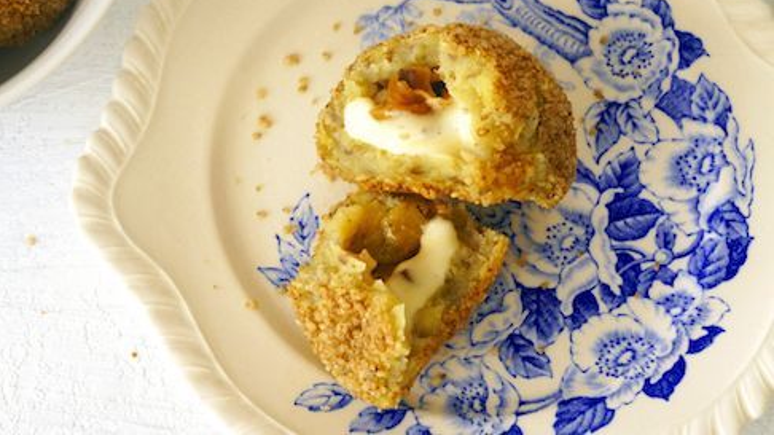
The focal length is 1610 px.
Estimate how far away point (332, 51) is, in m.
0.43
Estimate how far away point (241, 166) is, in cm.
42.1
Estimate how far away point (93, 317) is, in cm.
42.1
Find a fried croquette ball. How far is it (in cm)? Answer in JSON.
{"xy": [451, 120], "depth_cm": 39.0}
